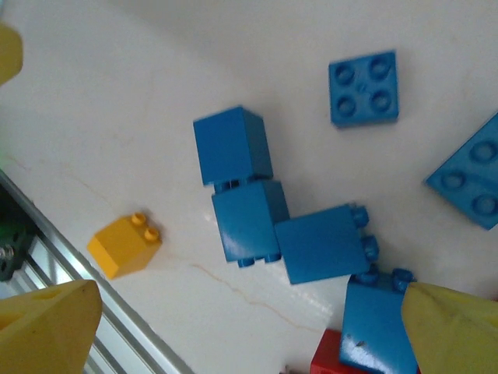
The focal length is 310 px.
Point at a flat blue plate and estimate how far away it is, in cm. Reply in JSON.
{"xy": [363, 87], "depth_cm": 14.9}
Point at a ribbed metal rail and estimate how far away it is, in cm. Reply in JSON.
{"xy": [117, 343], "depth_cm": 24.3}
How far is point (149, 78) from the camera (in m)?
0.231
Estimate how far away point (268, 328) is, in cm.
19.0
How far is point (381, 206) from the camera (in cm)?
16.3
